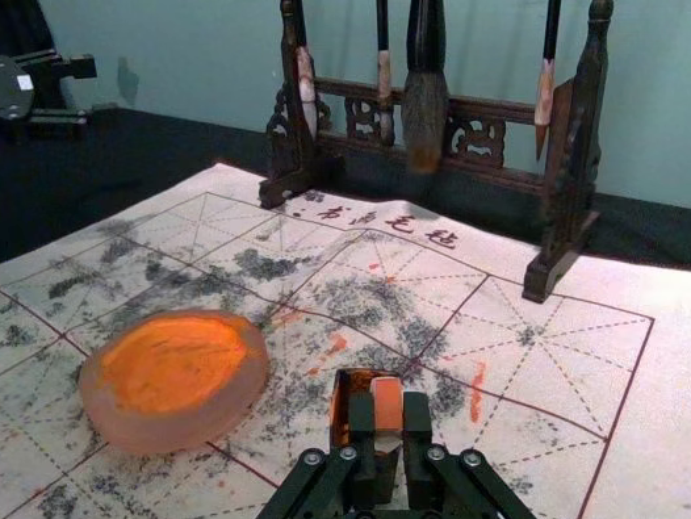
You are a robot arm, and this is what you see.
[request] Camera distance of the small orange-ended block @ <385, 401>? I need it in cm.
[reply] 15.5cm.
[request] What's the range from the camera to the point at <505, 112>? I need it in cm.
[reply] 32.5cm.
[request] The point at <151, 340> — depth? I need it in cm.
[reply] 29.9cm.
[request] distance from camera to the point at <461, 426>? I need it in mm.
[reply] 245mm.
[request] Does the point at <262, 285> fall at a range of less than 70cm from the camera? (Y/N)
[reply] Y.
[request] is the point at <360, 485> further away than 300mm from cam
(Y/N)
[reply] N.
